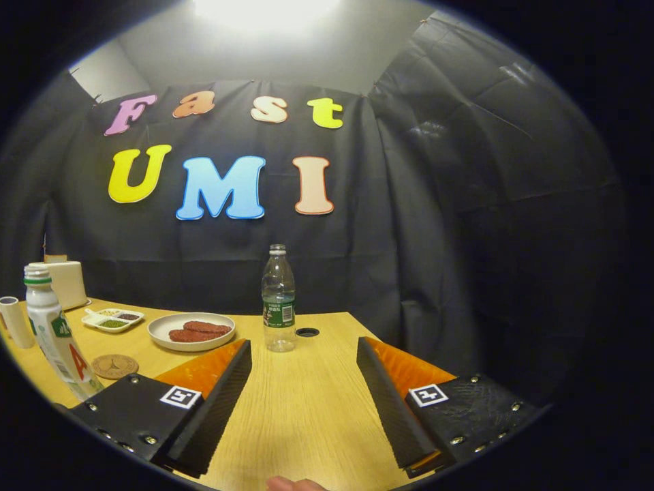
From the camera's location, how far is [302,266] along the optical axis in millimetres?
791

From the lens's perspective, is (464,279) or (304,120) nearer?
(464,279)

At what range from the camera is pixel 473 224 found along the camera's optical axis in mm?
584

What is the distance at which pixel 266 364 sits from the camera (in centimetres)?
29.7

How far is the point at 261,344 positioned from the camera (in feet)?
1.239

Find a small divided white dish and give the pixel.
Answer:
(112, 318)

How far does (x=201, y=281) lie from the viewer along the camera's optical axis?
0.686m

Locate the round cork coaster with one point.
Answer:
(114, 366)

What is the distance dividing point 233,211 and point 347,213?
42.8 centimetres

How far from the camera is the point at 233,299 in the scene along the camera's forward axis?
0.712 m

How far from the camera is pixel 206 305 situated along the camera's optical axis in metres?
0.681

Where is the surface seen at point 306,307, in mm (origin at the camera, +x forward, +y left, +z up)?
(781, 71, -257)

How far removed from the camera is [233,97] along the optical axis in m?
0.780

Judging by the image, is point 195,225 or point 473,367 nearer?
point 473,367

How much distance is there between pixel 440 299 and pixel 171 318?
795mm

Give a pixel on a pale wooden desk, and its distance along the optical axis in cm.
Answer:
(302, 410), 18.2 cm

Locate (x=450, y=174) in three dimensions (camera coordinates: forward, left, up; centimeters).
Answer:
(64.4, -42.7, 28.0)

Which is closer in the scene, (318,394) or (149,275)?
(318,394)

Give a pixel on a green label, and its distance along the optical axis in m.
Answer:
(280, 316), 0.362 m

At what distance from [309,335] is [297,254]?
1.320 feet

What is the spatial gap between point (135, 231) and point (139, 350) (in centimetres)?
61.0

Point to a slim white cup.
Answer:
(16,322)

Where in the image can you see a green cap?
(37,281)
